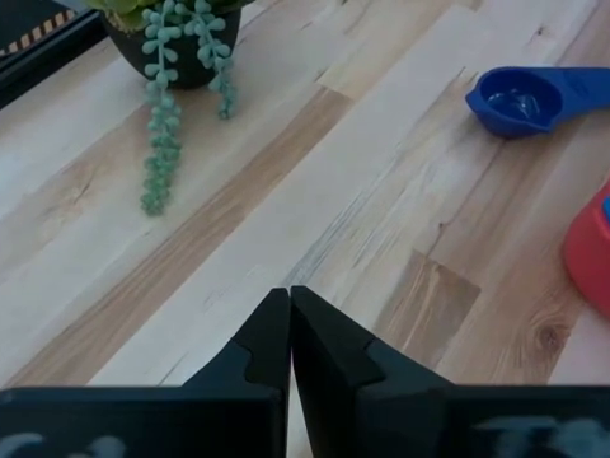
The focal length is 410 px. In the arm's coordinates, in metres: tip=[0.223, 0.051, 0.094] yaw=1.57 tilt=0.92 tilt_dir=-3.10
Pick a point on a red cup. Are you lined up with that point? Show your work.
Red cup: at (608, 260)
Spot straight below the gripper: (281, 393)
Gap right in the image ≈ 0.149 m
Gap up in the image ≈ 0.047 m
Image right, in the arm's axes = (cos(yaw), sin(yaw)) = (cos(1.57), sin(1.57)) = (0.001, 1.000)
Image up, in the arm's axes = (-sin(yaw), cos(yaw)) = (-1.000, 0.001)
Move = gap right · image right + gap up · image up = 0.149 · (0.001, 1.000) + 0.047 · (-1.000, 0.001) = (-0.047, 0.149) m
Target = tip + move = (0.223, 0.051) + (-0.047, 0.149) = (0.176, 0.200) m
Distance to move = √((-0.047)² + 0.149²) = 0.156 m
Lined up (within 0.02 m)? 0.156 ≥ 0.02, so no
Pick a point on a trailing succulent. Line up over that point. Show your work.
Trailing succulent: at (170, 19)
Spot straight below the gripper: (281, 393)
Gap right in the image ≈ -0.064 m
Gap up in the image ≈ 0.215 m
Image right, in the arm's axes = (cos(yaw), sin(yaw)) = (cos(1.57), sin(1.57)) = (0.001, 1.000)
Image up, in the arm's axes = (-sin(yaw), cos(yaw)) = (-1.000, 0.001)
Move = gap right · image right + gap up · image up = -0.064 · (0.001, 1.000) + 0.215 · (-1.000, 0.001) = (-0.215, -0.064) m
Target = tip + move = (0.223, 0.051) + (-0.215, -0.064) = (0.008, -0.013) m
Distance to move = √((-0.215)² + (-0.064)²) = 0.224 m
Lined up before moving (within 0.02 m)? 0.224 ≥ 0.02, so no
